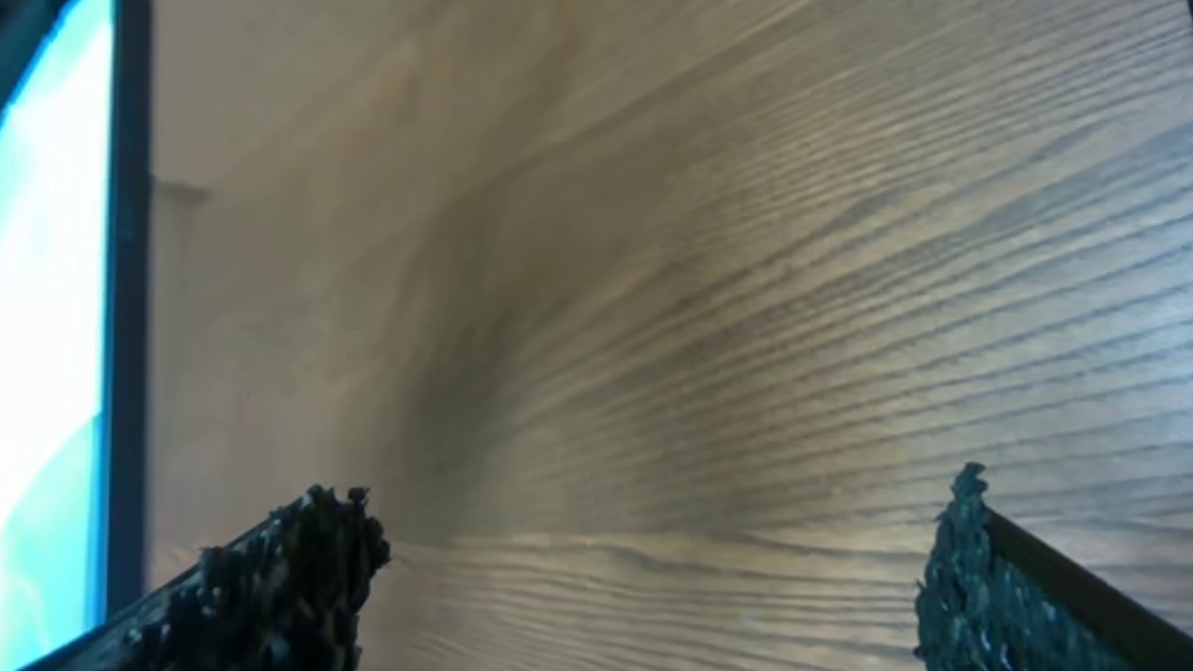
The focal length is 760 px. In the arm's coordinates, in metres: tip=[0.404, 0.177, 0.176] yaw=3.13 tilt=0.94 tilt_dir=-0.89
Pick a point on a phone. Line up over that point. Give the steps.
Phone: at (35, 507)
Going straight down, the gripper lands at: (1054, 483)
Offset right in the image ≈ -0.099 m
Offset up in the image ≈ 0.001 m
Image right, in the arm's axes = (cos(yaw), sin(yaw)) = (cos(3.13), sin(3.13)) = (-1.000, 0.012)
Image up, in the arm's axes = (-sin(yaw), cos(yaw)) = (-0.012, -1.000)
Move = offset right × image right + offset up × image up = -0.099 × (-1.000, 0.012) + 0.001 × (-0.012, -1.000) = (0.099, -0.002) m
Goal = tip + move = (0.404, 0.177) + (0.099, -0.002) = (0.503, 0.175) m
Distance to move = √(0.099² + (-0.002)²) = 0.099 m
Lined up to begin with (within 0.02 m)? 0.099 ≥ 0.02, so no
